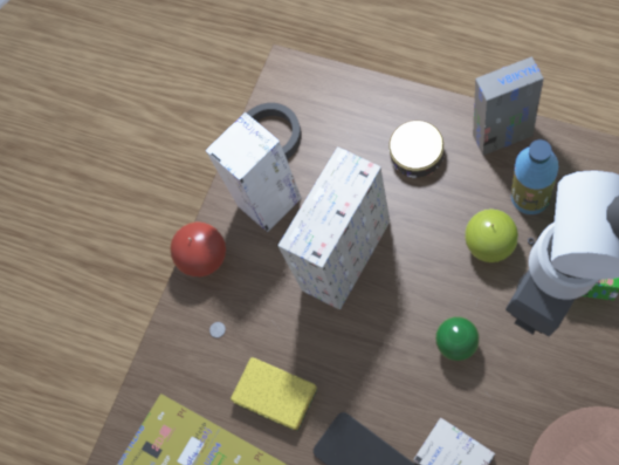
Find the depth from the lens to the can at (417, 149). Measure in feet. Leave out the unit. 4.5
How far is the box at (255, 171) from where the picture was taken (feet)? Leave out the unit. 4.0
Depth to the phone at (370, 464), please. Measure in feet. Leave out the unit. 4.1
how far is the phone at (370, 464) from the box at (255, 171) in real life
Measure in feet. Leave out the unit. 1.4
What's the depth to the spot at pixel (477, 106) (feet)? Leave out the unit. 4.2
